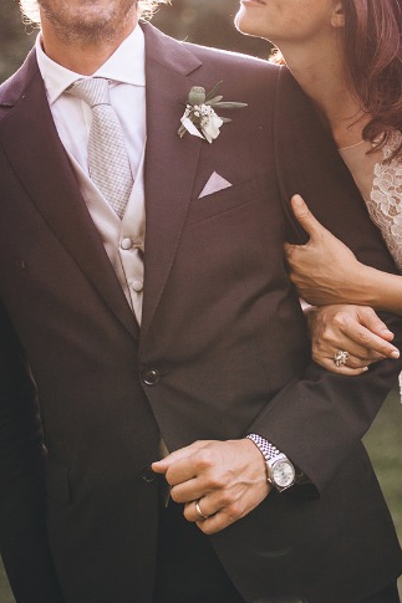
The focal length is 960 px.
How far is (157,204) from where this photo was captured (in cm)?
225

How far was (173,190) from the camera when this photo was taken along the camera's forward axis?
89.2 inches

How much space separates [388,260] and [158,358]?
697mm

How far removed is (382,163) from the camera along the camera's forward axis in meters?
2.55

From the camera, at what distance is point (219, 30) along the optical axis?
8596mm

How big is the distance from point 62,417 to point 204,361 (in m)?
0.37

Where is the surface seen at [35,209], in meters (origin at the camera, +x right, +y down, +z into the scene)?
(-0.40, -0.22, 2.34)

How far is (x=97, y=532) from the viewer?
2.40m

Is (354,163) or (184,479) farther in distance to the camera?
(354,163)

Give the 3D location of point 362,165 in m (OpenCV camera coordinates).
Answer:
(0.44, -0.37, 2.60)

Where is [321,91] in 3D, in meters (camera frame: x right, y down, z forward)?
(0.33, -0.58, 2.62)

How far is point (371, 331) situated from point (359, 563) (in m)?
0.56

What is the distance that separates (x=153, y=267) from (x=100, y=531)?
66 cm

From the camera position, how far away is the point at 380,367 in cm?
238

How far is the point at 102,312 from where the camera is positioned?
7.52 feet

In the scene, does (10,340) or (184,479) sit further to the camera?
(10,340)

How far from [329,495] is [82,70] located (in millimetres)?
1240

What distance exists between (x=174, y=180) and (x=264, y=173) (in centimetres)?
24

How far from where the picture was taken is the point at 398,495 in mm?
6854

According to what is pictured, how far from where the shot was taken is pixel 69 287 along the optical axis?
7.57 ft
